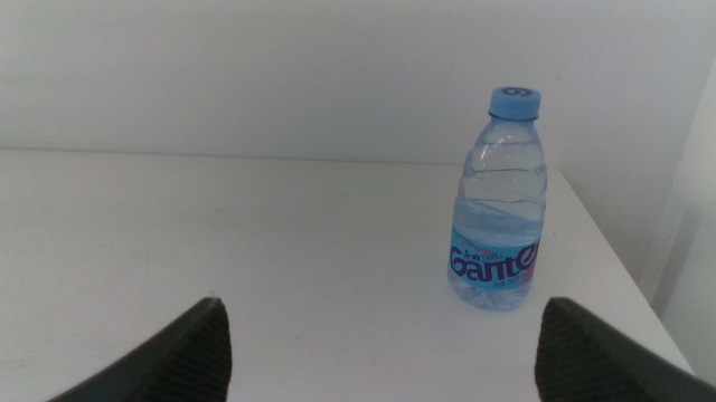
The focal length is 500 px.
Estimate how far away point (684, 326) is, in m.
0.602
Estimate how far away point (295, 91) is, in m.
0.603
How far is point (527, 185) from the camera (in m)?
0.348
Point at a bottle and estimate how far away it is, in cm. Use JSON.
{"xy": [498, 212], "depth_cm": 35.3}
